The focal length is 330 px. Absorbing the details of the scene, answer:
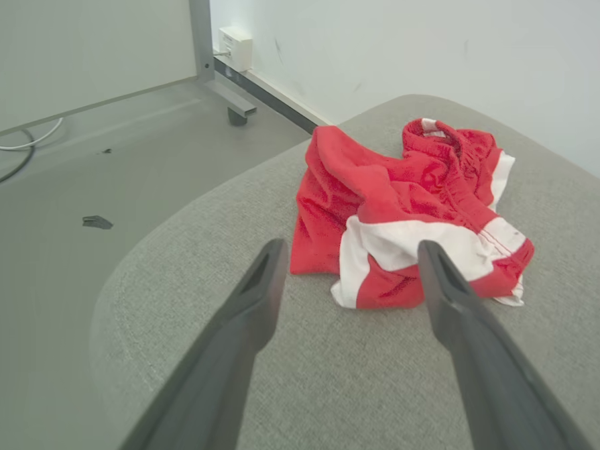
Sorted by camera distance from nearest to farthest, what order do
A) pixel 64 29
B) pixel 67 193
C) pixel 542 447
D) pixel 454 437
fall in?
1. pixel 542 447
2. pixel 454 437
3. pixel 64 29
4. pixel 67 193

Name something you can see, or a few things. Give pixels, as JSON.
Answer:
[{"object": "garment", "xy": [406, 206]}]

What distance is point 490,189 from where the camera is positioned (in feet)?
0.834

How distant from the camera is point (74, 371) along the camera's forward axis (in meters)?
0.476

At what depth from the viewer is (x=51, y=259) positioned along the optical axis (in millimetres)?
621

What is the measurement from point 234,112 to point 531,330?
801 mm

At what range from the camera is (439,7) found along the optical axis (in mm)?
522

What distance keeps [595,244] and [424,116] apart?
9.14 inches

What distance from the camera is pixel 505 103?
0.526 metres

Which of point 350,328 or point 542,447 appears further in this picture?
point 350,328

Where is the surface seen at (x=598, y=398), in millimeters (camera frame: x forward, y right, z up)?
(173, 179, -106)

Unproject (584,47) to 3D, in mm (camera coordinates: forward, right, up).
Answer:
(413, 415, 262)

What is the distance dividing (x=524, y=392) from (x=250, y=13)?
0.970 metres

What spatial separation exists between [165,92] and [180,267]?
0.989 metres

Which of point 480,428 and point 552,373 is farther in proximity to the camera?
point 552,373

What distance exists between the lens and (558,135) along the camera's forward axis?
49.2 cm

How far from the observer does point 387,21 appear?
597mm

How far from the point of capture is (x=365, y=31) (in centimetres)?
63.9
